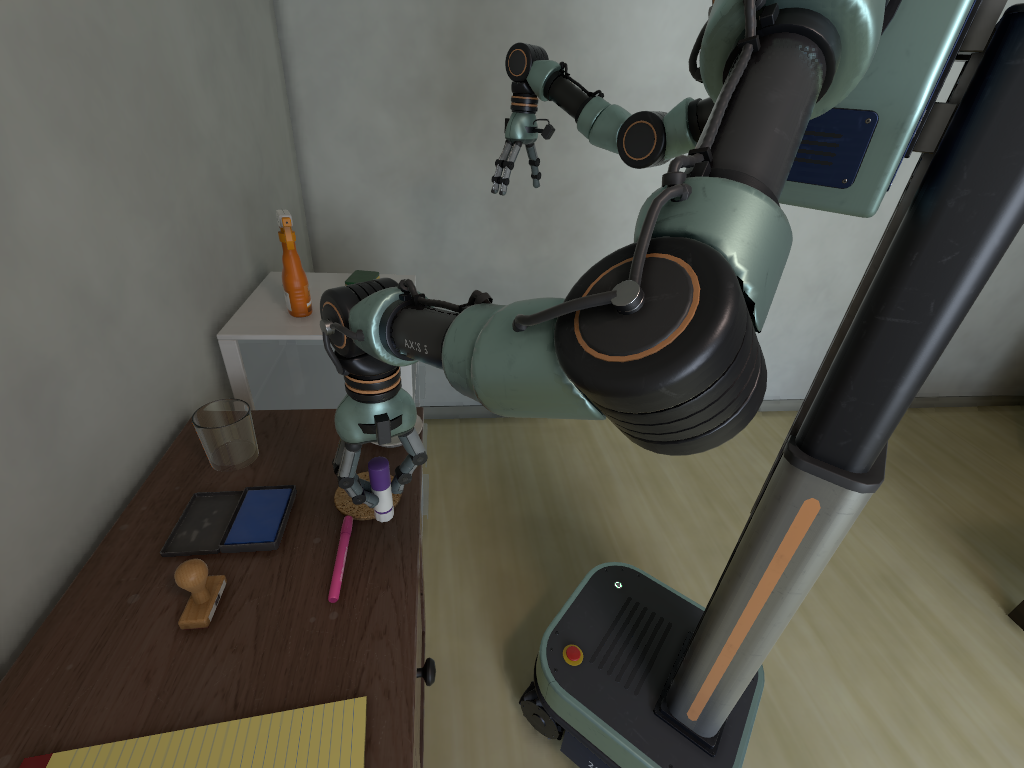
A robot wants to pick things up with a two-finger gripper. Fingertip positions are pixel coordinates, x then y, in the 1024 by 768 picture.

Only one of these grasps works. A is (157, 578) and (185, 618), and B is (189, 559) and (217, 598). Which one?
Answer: B

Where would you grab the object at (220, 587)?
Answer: [[159, 587], [230, 581]]

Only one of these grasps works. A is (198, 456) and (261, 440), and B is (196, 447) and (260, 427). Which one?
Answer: B

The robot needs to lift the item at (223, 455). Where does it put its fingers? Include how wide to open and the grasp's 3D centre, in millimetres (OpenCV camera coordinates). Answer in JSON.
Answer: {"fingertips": [[197, 447], [258, 431]], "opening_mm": 83, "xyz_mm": [-438, 86, 733]}

